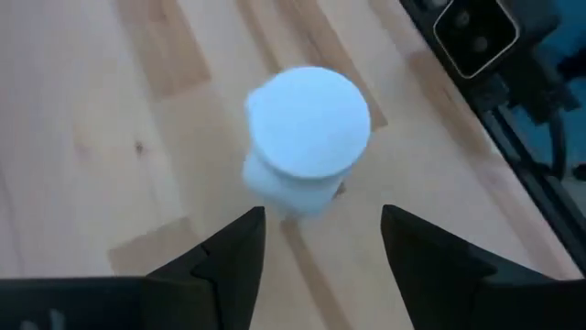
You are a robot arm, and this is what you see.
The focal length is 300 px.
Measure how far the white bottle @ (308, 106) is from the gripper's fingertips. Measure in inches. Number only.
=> 1.7
